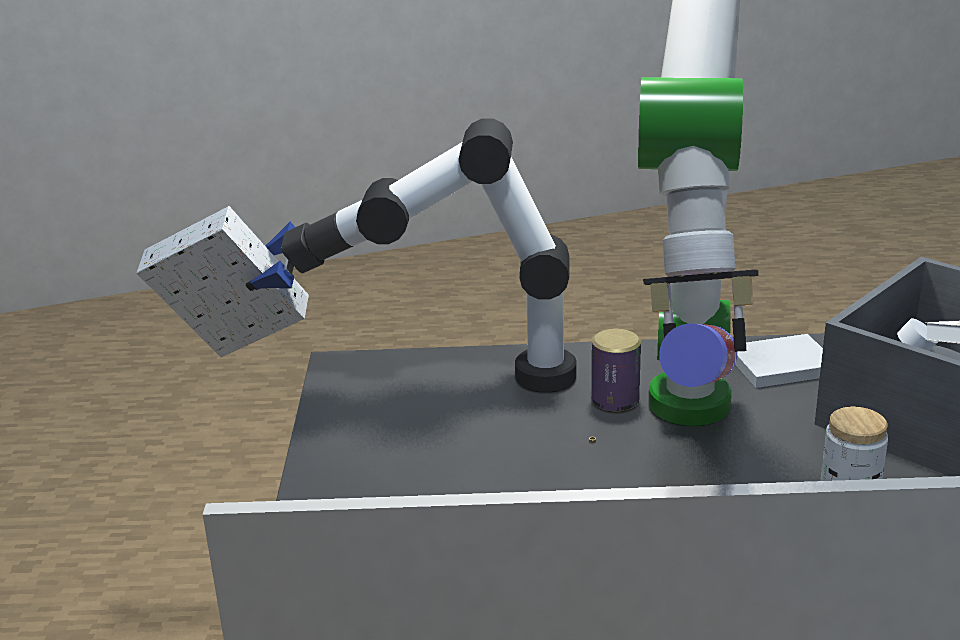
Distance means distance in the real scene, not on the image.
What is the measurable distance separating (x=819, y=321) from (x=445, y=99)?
4.772 feet

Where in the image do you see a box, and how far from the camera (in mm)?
(218, 280), 1836 mm

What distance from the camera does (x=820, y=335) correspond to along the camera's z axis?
2009mm

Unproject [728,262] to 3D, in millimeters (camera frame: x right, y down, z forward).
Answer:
(253, -59, 1205)

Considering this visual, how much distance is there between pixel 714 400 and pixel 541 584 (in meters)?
0.566

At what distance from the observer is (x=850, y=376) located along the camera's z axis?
5.529 feet

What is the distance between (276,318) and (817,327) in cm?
217.2

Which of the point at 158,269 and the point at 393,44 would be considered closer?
the point at 158,269

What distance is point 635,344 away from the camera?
1.770 m

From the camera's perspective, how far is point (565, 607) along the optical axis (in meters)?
1.318

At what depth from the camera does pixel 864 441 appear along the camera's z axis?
4.778 feet

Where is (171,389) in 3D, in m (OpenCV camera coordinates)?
(-0.882, 0.199, 3.382)

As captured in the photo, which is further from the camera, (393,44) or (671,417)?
(393,44)

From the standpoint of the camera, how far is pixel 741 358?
1903mm

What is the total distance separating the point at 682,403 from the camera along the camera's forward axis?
175.8 cm

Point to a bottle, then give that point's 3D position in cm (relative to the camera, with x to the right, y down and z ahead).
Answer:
(697, 354), at (20.5, 3.3, 111.7)

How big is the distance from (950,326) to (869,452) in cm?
32.8

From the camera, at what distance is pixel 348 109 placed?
3966 mm

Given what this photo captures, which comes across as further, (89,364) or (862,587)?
(89,364)
